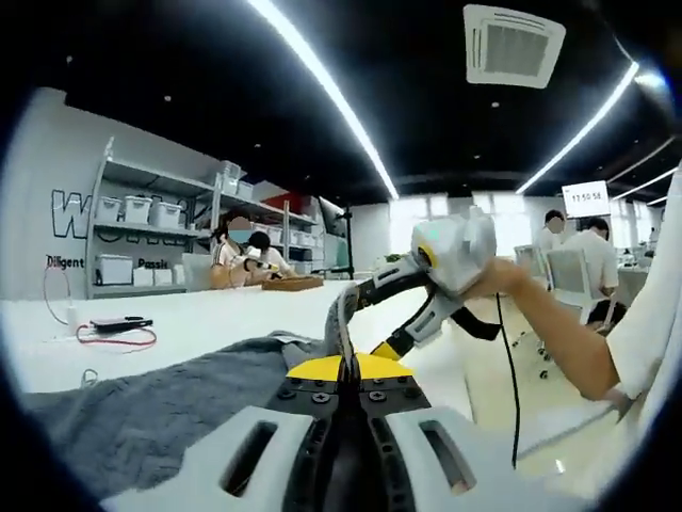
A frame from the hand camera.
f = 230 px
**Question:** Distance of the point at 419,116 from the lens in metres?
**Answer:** About 2.4 m.

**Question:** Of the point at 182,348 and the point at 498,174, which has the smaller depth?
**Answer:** The point at 182,348.

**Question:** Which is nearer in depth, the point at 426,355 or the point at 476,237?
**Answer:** Pretty sure it's the point at 476,237.

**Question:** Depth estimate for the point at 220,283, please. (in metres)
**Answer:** About 1.2 m from the camera.

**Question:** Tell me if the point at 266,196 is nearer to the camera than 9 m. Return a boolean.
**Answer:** True

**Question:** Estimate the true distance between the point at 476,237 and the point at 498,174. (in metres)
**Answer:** About 4.8 m.

